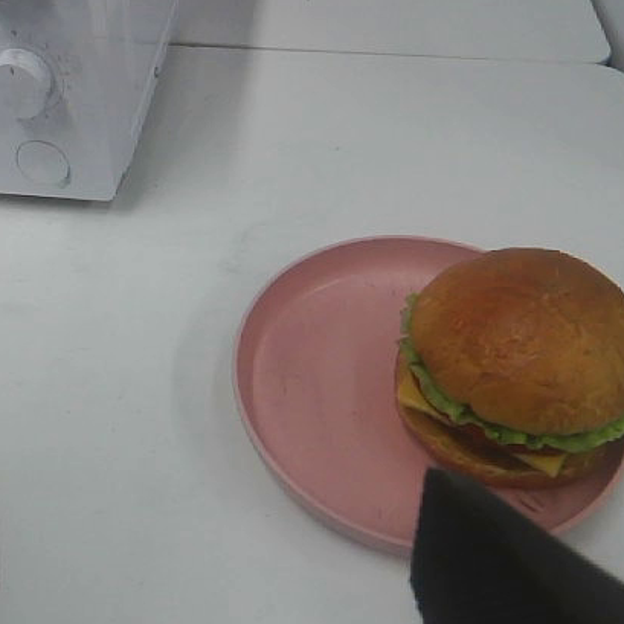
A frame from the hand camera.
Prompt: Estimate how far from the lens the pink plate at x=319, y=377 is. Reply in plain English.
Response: It's 43.8 cm away.

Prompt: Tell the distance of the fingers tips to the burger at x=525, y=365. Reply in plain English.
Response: My estimate: 26.1 cm.

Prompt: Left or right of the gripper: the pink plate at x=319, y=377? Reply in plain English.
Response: The answer is right.

